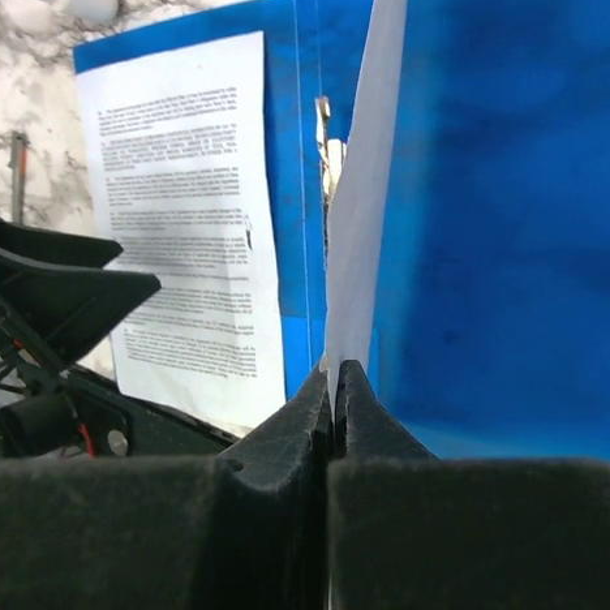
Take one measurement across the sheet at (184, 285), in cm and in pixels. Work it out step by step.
Actual size ≈ 30.5 cm
Edge pixels: (170, 51), (192, 415)
Size in pixels = √((192 - 170)² + (415 - 51)²) = 365 px
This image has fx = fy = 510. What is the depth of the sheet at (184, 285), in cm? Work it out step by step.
Depth = focal length × actual size / size in pixels = 510 × 30.5 / 365 = 42.6 cm
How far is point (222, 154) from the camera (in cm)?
37.7
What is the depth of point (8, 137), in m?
0.53
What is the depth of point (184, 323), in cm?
44.3
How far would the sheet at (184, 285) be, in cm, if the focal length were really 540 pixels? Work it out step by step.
Depth = focal length × actual size / size in pixels = 540 × 30.5 / 365 = 45.1 cm
